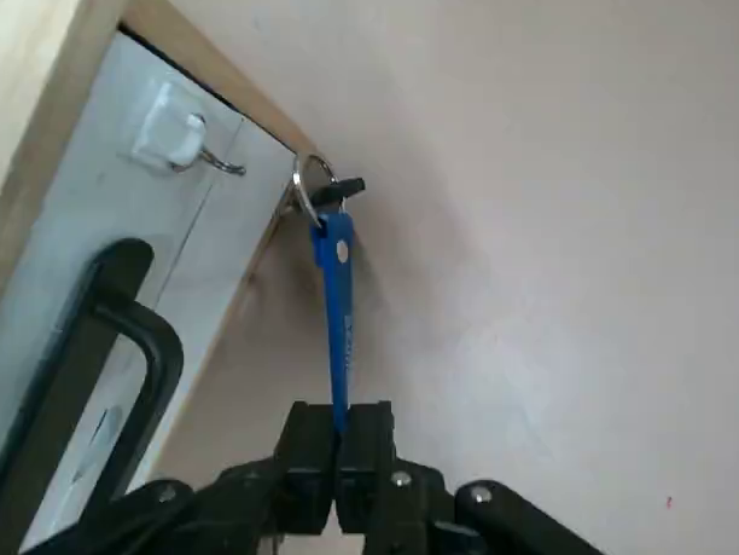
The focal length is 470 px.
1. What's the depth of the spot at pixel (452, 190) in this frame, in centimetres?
29.5 centimetres.
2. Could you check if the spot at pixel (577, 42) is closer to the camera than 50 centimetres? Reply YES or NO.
YES.
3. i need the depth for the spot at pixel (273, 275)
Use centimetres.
31.0 centimetres.
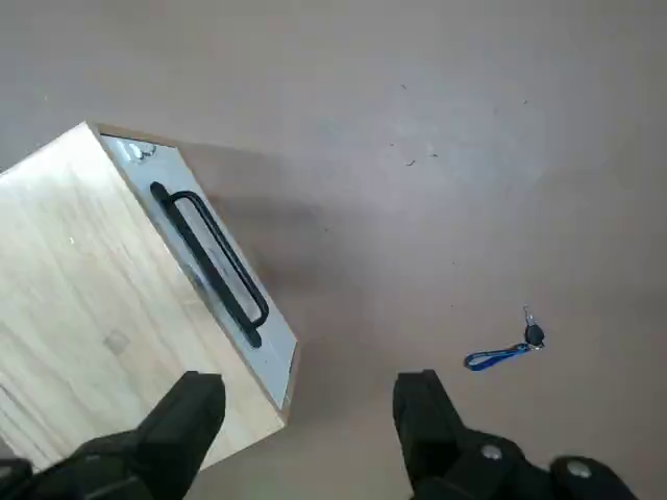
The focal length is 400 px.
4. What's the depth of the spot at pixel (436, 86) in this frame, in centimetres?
54.4 centimetres.
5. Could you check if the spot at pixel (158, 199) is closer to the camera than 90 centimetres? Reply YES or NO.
YES.
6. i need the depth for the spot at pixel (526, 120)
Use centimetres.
55.1 centimetres.
